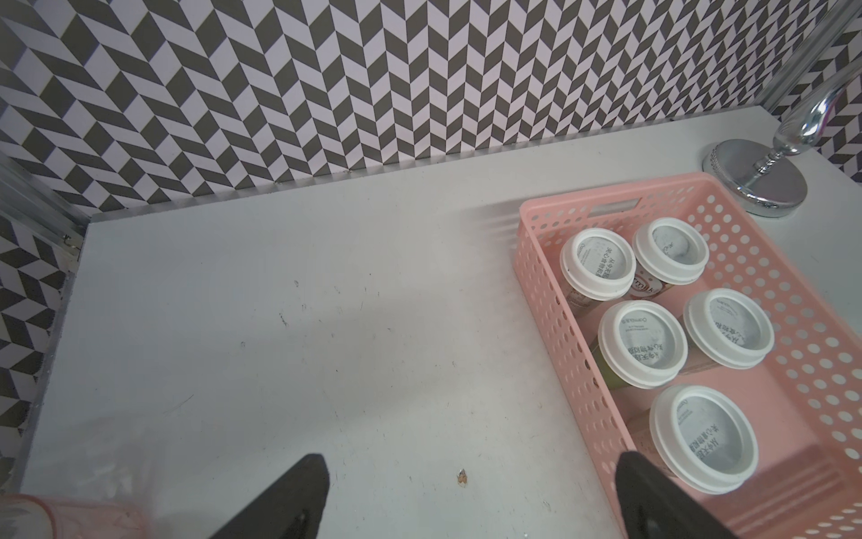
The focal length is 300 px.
**Question:** Check: the white-lidded cup near (x=692, y=435) lies to the left of the end effector? Answer yes or no.
**Answer:** no

**Question:** Left or right: which way must the jaws travel to line up with the basket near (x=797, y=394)?
**Answer:** right

**Question:** What's the left-right separation from the fingertips to the yogurt cup near (x=671, y=251)?
**Answer:** 0.233 m to the right

